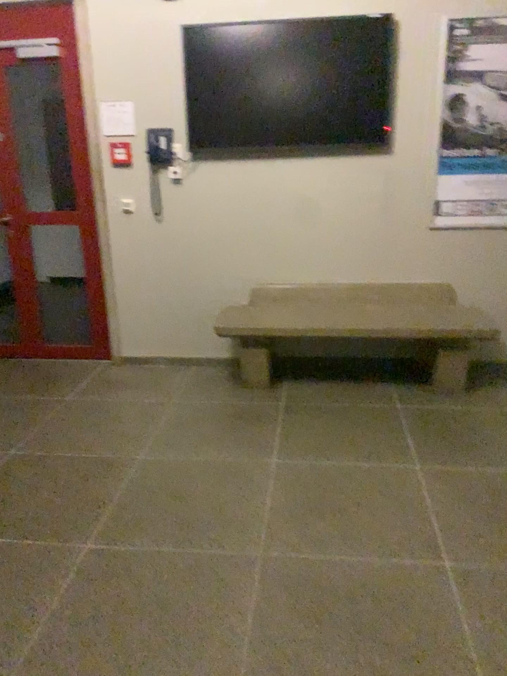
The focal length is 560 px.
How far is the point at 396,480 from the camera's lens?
2562 millimetres

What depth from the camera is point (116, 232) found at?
389cm

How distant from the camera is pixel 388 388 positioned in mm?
3578

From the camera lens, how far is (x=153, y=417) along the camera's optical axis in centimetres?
326

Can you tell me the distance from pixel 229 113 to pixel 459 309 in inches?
75.2

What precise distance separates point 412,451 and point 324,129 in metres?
1.99

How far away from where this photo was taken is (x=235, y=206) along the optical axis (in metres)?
3.74

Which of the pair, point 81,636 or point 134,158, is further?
point 134,158

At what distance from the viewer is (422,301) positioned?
3627 millimetres

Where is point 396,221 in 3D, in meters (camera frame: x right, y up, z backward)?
(0.94, 0.71, -3.65)

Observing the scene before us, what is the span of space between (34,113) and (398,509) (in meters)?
3.37

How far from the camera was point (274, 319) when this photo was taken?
3.51m

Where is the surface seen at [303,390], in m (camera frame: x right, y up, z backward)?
(0.33, -0.39, -3.59)

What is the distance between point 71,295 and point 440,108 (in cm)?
285

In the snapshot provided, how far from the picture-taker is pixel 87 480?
104 inches

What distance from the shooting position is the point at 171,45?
3.47m

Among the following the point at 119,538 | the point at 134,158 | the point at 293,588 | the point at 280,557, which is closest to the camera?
the point at 293,588

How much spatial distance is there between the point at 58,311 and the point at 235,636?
3065mm

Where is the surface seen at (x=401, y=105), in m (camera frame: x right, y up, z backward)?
(0.91, 1.38, -3.44)

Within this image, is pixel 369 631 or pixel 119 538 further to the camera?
pixel 119 538

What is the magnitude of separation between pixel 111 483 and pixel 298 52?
105 inches

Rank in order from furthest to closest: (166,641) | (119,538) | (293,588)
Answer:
(119,538) → (293,588) → (166,641)

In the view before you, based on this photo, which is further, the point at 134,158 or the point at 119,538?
the point at 134,158
